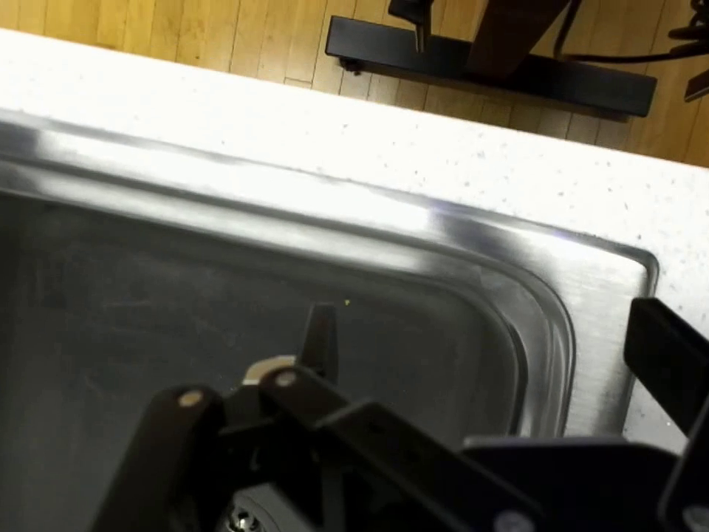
point x=425, y=215 depth	261 millimetres.
closer to viewer point x=405, y=222 vs point x=425, y=401	Point x=405, y=222.
additional distance point x=6, y=253 beyond point x=540, y=386	122 millimetres.
point x=601, y=336 depth estimate	259 millimetres.
depth to point x=24, y=416	449 millimetres.
estimated 3D distance, point x=540, y=386 to point x=425, y=401	151 millimetres.
point x=405, y=222 to point x=24, y=416 dist	373 millimetres.
